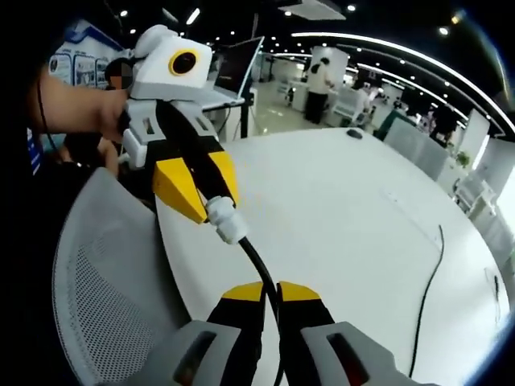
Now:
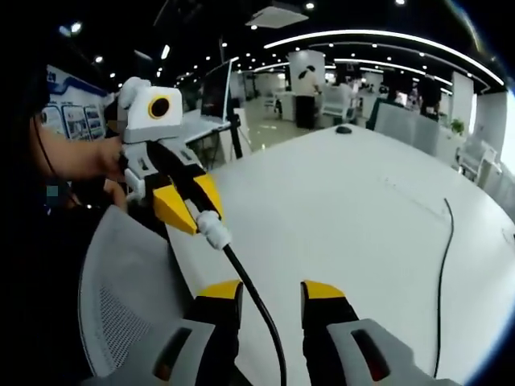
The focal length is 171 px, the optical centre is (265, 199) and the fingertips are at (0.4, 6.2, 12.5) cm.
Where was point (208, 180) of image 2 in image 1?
[225, 159]
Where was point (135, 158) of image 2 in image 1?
[140, 117]
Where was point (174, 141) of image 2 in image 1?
[189, 106]
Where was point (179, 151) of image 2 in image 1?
[194, 118]
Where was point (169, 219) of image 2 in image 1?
[171, 200]
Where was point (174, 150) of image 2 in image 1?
[188, 116]
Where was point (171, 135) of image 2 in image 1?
[188, 98]
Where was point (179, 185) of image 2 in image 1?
[190, 159]
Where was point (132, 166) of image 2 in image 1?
[134, 126]
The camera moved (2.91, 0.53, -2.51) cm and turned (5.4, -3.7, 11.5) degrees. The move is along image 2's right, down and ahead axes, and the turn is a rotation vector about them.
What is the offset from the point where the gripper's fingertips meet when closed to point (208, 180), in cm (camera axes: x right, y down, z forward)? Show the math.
Match in image 1: (225, 159)
Lens distortion: small
Corrected for the turn = (225, 159) rotated by (-5.4, 3.7, -11.5) degrees = (232, 183)
Disparity in x = 232 − 208 = 24 px
Pixels from centre = 232 − 265 = -33 px
Depth = (focal length × move right − pixels from centre × move ahead) ÷ disparity = (171 × 2.91 − (-33) × (-2.51)) ÷ 24 = (497.61 − 82.83) ÷ 24 = 414.78 ÷ 24 = 17.3 cm
Right of the camera ≈ -6.0 cm
Down from the camera ≈ -2.1 cm
From the fingertips = (right, down, depth) − fingertips = (-6.0, -2.1, 17.3) − (0.4, 6.2, 12.5) = (-6.4, -8.3, 4.8) cm
Between the fingers? no
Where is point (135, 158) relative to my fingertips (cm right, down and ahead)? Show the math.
Match in image 1: (140, 117)
Lens distortion: too large to triangulate
Depth ≈ 14.0 cm
Right of the camera ≈ -13.9 cm
Down from the camera ≈ -4.5 cm
From the fingertips = (right, down, depth) − fingertips = (-13.9, -4.5, 14.0) − (0.4, 6.2, 12.5) = (-14.3, -10.7, 1.5) cm
Between the fingers? no
